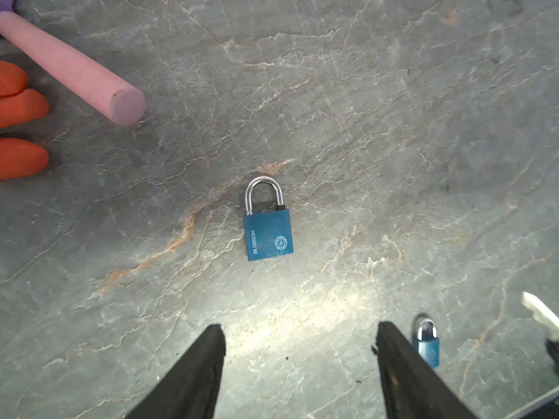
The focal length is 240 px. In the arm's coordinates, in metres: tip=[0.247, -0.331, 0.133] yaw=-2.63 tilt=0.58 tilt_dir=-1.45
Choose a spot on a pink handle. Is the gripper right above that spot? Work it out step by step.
Pink handle: pixel (101, 87)
Where the gripper would land: (261, 276)
Error right in the image ~ -0.103 m
Error up in the image ~ 0.121 m
Image right, in the arm's axes = (cos(yaw), sin(yaw)) = (cos(-2.63), sin(-2.63)) = (-0.872, -0.490)
Image up, in the arm's axes = (-sin(yaw), cos(yaw)) = (0.490, -0.872)
Move = error right * image right + error up * image up = -0.103 * (-0.872, -0.490) + 0.121 * (0.490, -0.872) = (0.149, -0.055) m
Goal = tip + move = (0.247, -0.331) + (0.149, -0.055) = (0.396, -0.386) m
Distance to move = sqrt(0.149**2 + (-0.055)**2) = 0.159 m
Lined up (within 0.02 m)? 0.159 >= 0.02, so no
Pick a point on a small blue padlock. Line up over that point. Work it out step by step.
Small blue padlock: pixel (267, 227)
Where the gripper would land: (261, 276)
Error right in the image ~ 0.002 m
Error up in the image ~ 0.039 m
Image right, in the arm's axes = (cos(yaw), sin(yaw)) = (cos(-2.63), sin(-2.63)) = (-0.872, -0.490)
Image up, in the arm's axes = (-sin(yaw), cos(yaw)) = (0.490, -0.872)
Move = error right * image right + error up * image up = 0.002 * (-0.872, -0.490) + 0.039 * (0.490, -0.872) = (0.017, -0.035) m
Goal = tip + move = (0.247, -0.331) + (0.017, -0.035) = (0.264, -0.366) m
Distance to move = sqrt(0.017**2 + (-0.035)**2) = 0.039 m
Lined up to begin with (within 0.02 m)? 0.039 >= 0.02, so no
